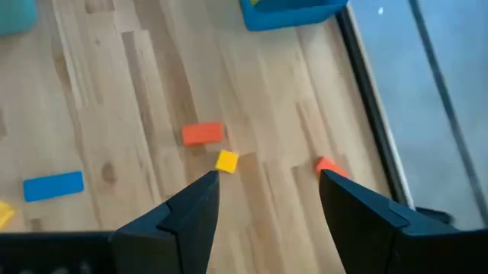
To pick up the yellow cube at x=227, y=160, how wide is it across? 3.3 cm
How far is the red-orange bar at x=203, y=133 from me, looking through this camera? 38.8 cm
